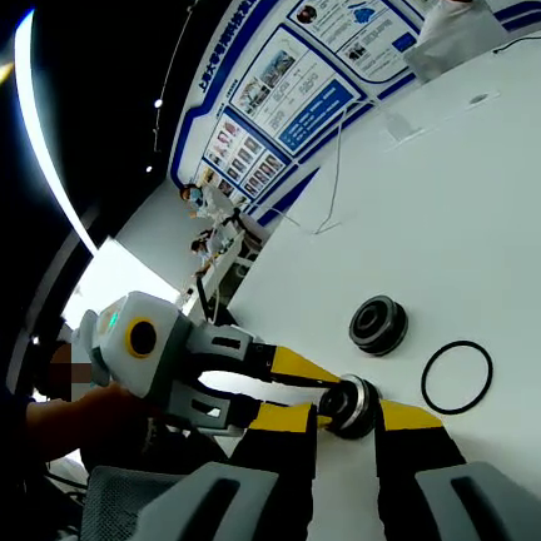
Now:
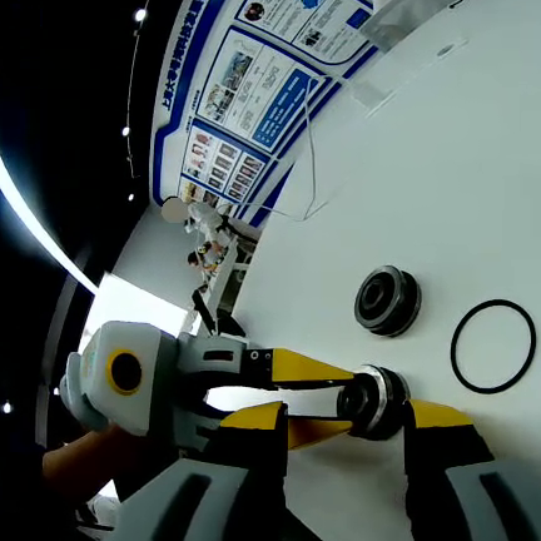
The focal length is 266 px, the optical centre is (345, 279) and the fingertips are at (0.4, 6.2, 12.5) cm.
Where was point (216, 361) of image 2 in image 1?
[223, 347]
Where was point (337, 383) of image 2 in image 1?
[324, 385]
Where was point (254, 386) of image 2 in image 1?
[252, 375]
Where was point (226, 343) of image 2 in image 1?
[234, 333]
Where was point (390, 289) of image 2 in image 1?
[382, 316]
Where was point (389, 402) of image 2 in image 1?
[364, 409]
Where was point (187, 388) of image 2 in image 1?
[189, 365]
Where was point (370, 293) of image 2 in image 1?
[365, 316]
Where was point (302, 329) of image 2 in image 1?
[295, 334]
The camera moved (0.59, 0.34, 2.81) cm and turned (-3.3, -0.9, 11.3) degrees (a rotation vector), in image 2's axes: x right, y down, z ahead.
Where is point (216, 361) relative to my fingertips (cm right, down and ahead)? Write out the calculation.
Same point in image 1: (223, 347)
Lens distortion: too large to triangulate
Estimated depth ≈ 14.8 cm
Right of the camera ≈ -8.2 cm
Down from the camera ≈ 5.2 cm
From the fingertips = (right, down, depth) − fingertips = (-8.2, 5.2, 14.8) − (0.4, 6.2, 12.5) = (-8.6, -1.0, 2.3) cm
Is that point where the fingertips would close? no
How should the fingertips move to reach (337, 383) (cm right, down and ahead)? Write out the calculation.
Same point in image 1: (324, 385)
Lens distortion: too large to triangulate
Estimated depth ≈ 13.6 cm
Right of the camera ≈ -0.4 cm
Down from the camera ≈ 5.7 cm
From the fingertips = (right, down, depth) − fingertips = (-0.4, 5.7, 13.6) − (0.4, 6.2, 12.5) = (-0.8, -0.5, 1.1) cm
Is that point where the fingertips would close? maybe
